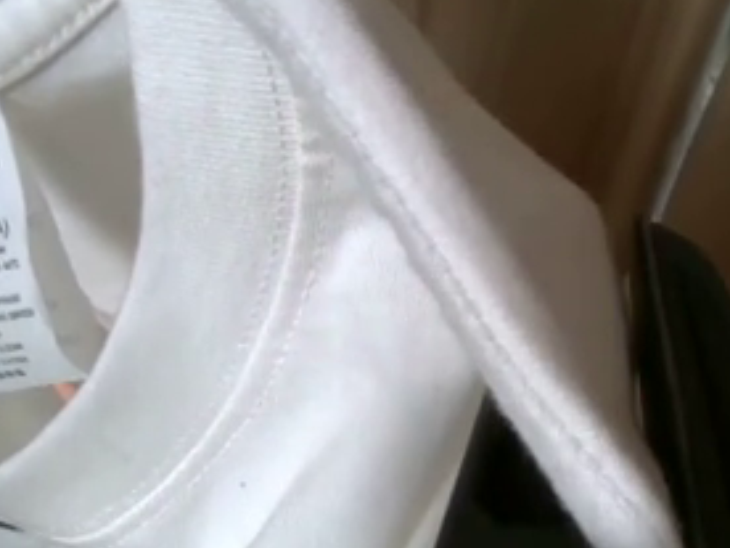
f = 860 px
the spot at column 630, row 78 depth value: 0.845m.
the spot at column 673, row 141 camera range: 0.778m.
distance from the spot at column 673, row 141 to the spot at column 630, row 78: 0.101m.
